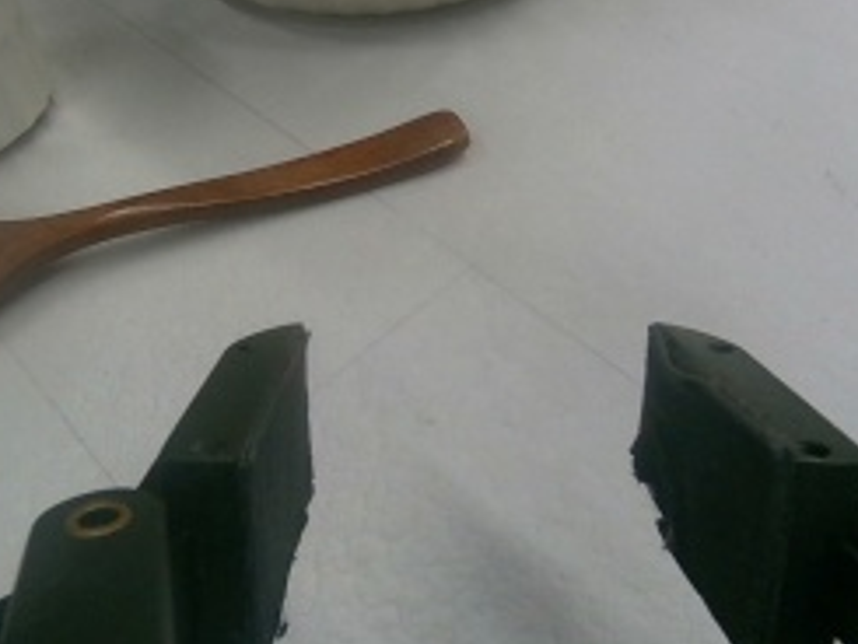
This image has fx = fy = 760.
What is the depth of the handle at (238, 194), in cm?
19.2
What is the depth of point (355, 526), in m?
0.15
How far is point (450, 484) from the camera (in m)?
0.15
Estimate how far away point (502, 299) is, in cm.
17.7
